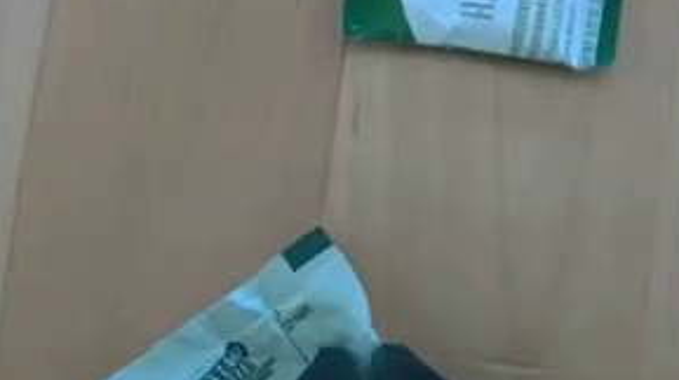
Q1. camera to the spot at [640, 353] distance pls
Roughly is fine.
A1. 11 centimeters.

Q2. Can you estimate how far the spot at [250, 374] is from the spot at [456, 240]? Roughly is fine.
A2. 4 centimeters.

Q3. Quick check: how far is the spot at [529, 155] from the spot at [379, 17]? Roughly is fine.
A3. 3 centimeters.

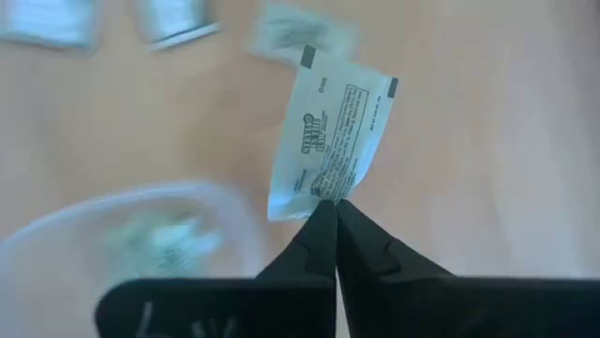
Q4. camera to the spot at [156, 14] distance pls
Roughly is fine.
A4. 19 centimeters.

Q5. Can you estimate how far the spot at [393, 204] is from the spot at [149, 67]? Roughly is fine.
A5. 18 centimeters.

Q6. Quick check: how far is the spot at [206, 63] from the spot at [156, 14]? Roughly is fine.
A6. 4 centimeters.

